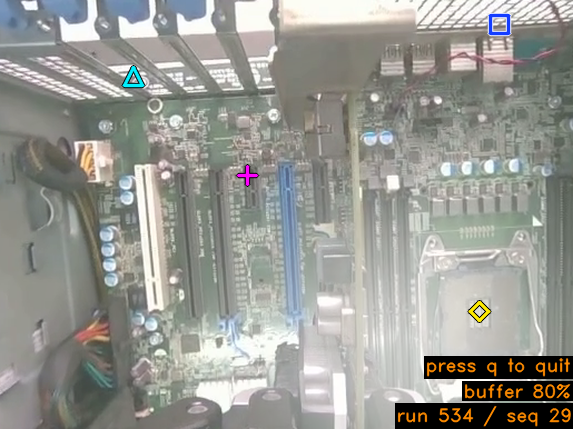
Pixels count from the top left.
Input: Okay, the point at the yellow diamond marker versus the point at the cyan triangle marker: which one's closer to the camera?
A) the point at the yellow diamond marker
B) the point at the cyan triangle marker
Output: B
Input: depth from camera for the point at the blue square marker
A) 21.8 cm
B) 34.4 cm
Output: A
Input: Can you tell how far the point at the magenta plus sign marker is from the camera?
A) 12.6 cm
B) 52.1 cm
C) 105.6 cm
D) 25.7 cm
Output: D
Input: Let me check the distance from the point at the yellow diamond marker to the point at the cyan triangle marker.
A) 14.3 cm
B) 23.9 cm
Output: B
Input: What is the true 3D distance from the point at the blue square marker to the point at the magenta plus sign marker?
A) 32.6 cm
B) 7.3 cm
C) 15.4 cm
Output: C
